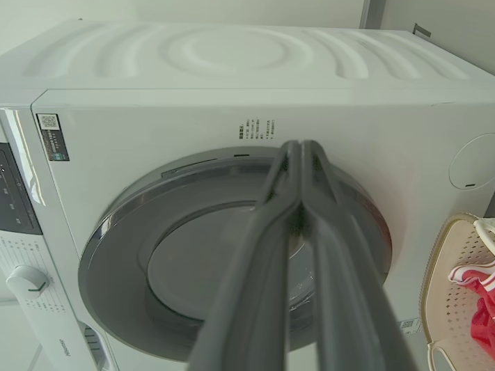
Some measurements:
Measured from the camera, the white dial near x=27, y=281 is 0.494 meters away.
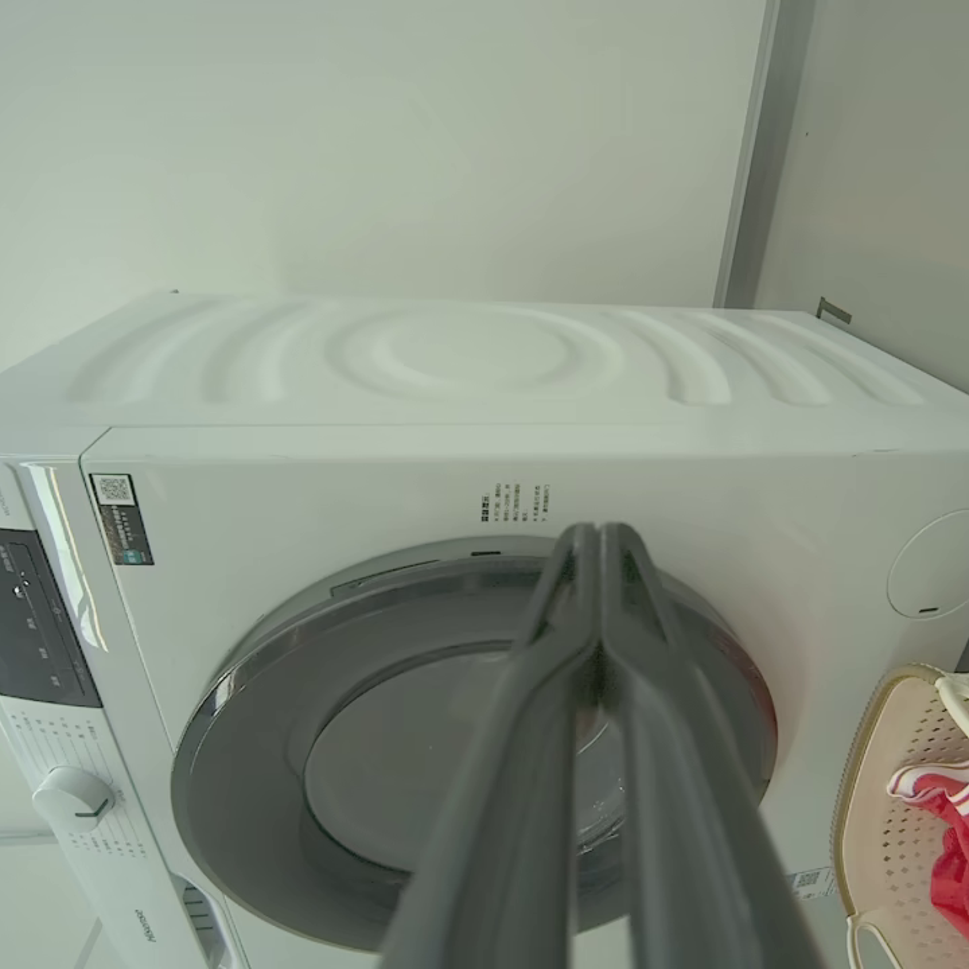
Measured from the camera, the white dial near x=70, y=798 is 0.495 meters away.
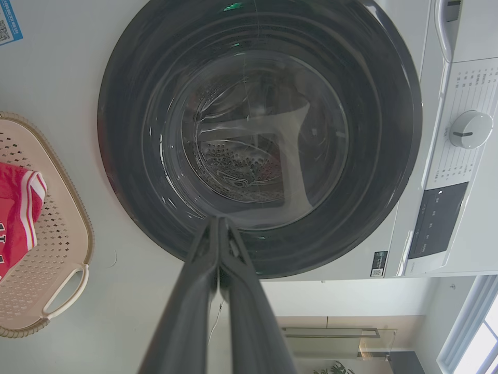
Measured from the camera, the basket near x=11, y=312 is 0.371 meters away.
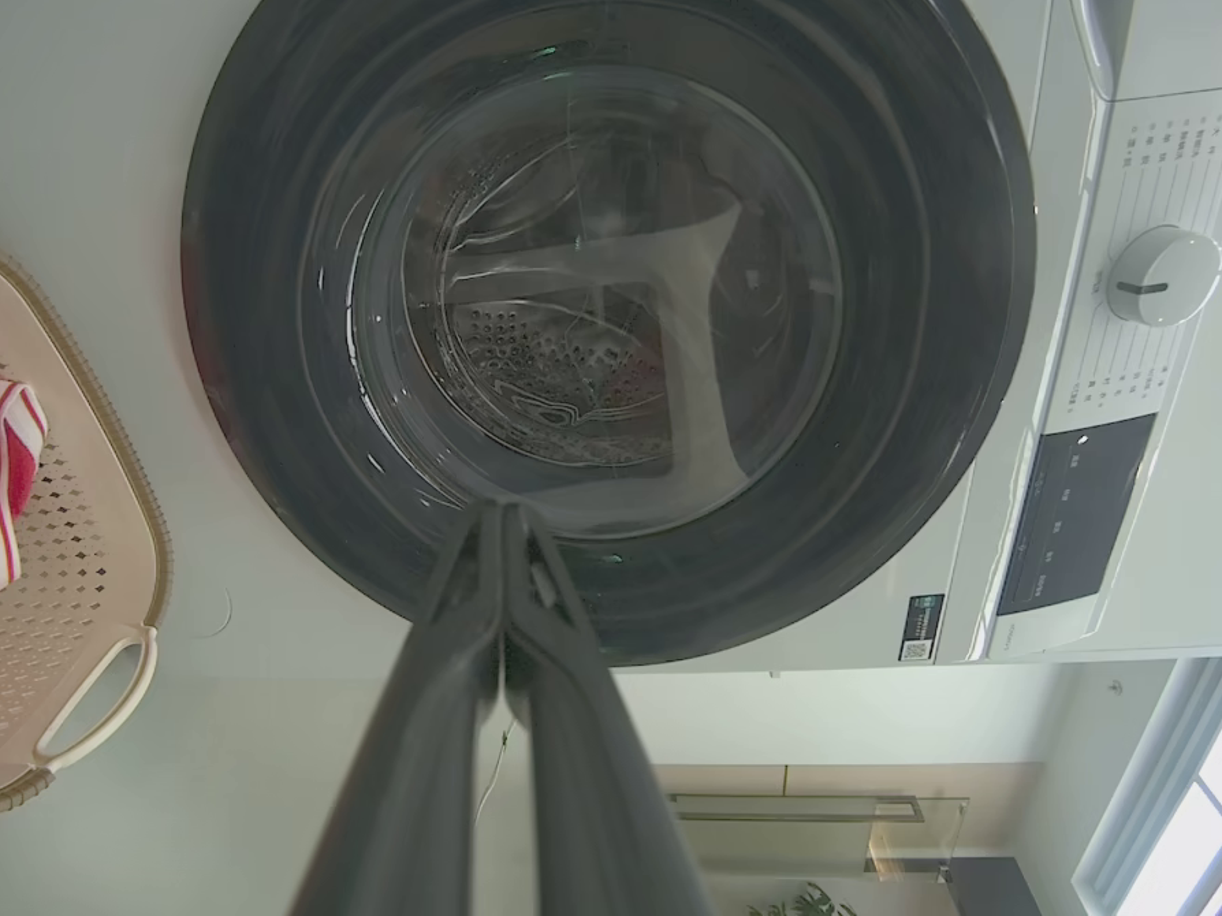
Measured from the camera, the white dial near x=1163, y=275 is 0.347 meters away.
